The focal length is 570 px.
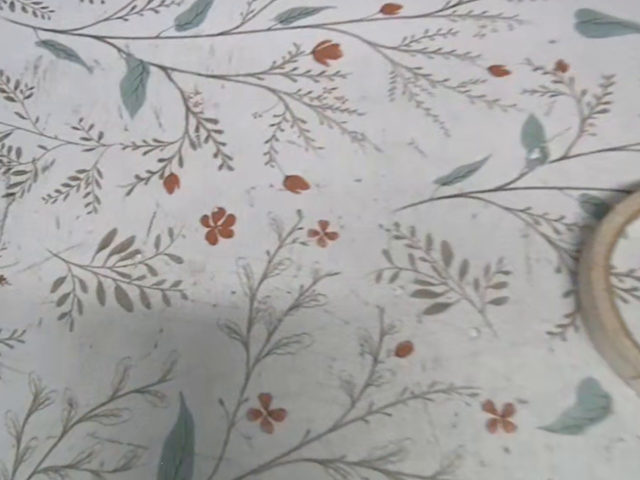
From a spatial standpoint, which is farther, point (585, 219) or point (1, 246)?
point (585, 219)

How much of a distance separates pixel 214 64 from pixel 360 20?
7.8cm

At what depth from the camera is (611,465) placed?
21.8 centimetres

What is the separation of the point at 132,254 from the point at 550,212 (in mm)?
175

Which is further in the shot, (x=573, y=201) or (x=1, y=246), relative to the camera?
(x=573, y=201)

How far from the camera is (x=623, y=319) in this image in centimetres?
24.2

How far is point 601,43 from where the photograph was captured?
30.5 centimetres

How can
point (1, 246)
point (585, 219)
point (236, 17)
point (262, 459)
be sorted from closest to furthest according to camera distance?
1. point (262, 459)
2. point (1, 246)
3. point (585, 219)
4. point (236, 17)

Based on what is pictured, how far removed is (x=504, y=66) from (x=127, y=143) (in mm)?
182

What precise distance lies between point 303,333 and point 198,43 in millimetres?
159

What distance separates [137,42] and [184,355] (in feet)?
0.55

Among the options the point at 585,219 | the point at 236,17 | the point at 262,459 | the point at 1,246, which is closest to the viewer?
the point at 262,459

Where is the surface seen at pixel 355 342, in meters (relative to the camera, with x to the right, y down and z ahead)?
(0.011, 0.038, 0.231)

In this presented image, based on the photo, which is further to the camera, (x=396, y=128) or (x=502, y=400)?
(x=396, y=128)

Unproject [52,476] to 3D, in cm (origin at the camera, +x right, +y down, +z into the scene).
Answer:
(-10.1, 8.3, 19.9)

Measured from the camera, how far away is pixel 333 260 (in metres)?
0.25

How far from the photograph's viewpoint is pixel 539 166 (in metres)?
0.27

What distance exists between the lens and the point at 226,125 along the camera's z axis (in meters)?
0.28

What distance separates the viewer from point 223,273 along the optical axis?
24.1 cm

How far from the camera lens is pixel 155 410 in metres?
0.21

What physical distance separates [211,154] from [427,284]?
110mm

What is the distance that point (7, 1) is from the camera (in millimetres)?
310

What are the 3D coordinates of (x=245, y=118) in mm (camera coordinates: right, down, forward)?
(-38, -55, 278)
